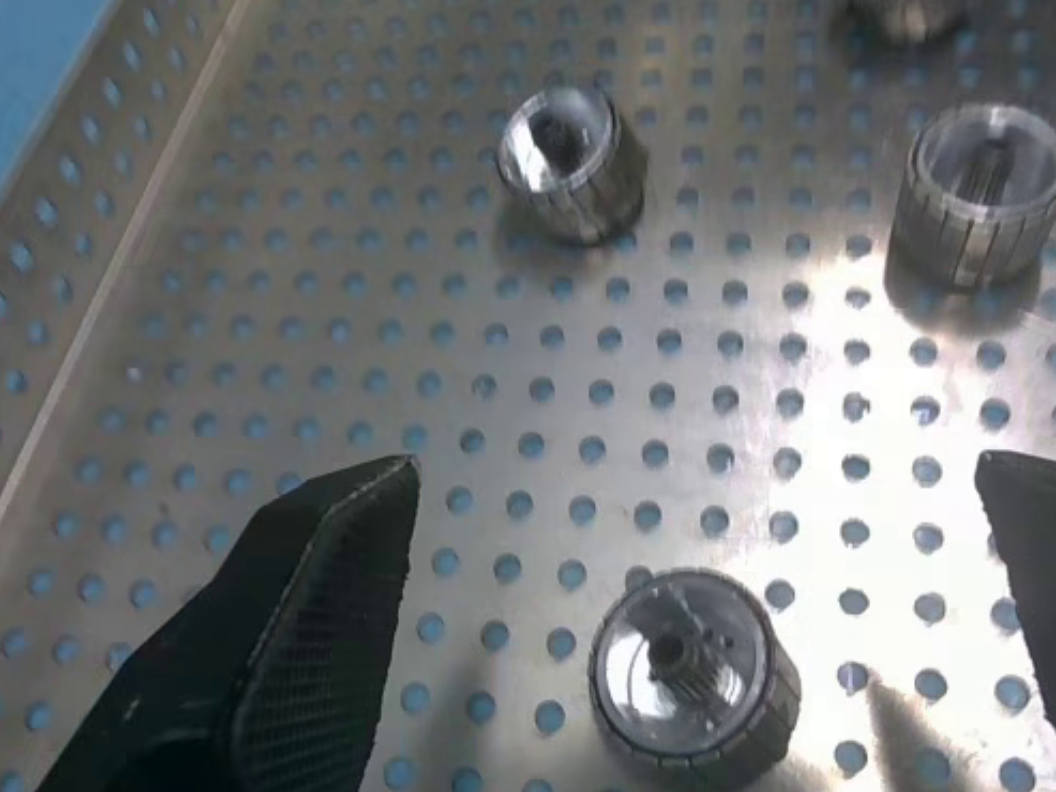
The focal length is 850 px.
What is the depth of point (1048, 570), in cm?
8.7
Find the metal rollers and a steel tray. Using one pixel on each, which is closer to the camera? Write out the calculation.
Metal rollers: pixel (692, 679), depth: about 15.6 cm
Steel tray: pixel (566, 534), depth: about 18.3 cm
Comparison: 15.6 < 18.3
Closer: metal rollers
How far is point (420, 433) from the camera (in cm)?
20.2
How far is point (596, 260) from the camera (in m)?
0.214
